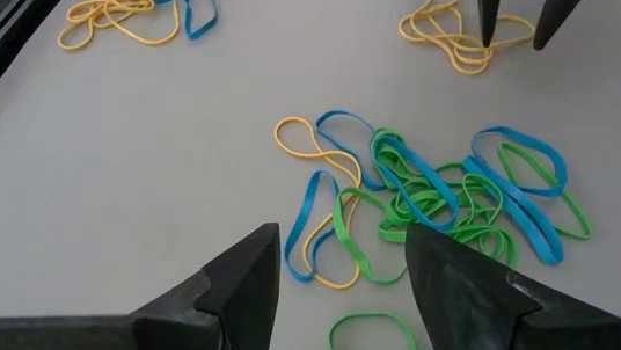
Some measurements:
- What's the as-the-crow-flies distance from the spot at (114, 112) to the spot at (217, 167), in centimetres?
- Roughly 10.4cm.
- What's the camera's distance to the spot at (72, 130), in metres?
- Roughly 0.289m.
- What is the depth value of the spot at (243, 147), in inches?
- Roughly 10.9in.
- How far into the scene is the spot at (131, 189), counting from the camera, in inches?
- Roughly 10.3in.
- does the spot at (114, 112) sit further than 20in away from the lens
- No.
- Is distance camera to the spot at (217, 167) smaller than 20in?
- Yes.
